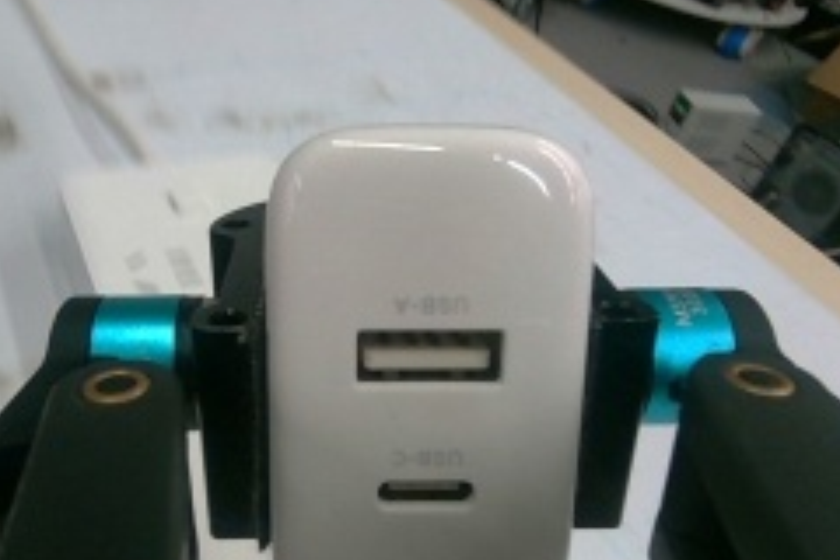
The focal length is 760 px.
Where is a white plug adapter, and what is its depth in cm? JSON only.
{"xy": [428, 218], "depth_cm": 7.7}
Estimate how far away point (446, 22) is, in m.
0.528
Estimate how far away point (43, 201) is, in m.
0.314
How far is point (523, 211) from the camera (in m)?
0.077
